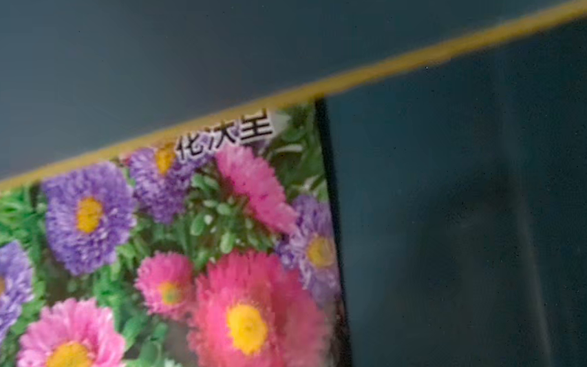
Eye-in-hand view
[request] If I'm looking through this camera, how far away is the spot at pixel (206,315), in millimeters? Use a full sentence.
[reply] In camera coordinates, the spot at pixel (206,315) has a depth of 118 millimeters.
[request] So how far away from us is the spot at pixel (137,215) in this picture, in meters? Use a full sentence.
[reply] The depth of the spot at pixel (137,215) is 0.130 meters.
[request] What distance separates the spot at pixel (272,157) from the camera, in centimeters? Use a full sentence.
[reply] The distance between the lens and the spot at pixel (272,157) is 12.3 centimeters.
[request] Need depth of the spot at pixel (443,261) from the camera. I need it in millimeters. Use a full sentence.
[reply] From the lens, the spot at pixel (443,261) is about 108 millimeters away.
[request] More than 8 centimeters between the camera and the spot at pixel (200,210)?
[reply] yep
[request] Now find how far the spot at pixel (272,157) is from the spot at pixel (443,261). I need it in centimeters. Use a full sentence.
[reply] The Euclidean distance from the spot at pixel (443,261) to the spot at pixel (272,157) measures 5.0 centimeters.
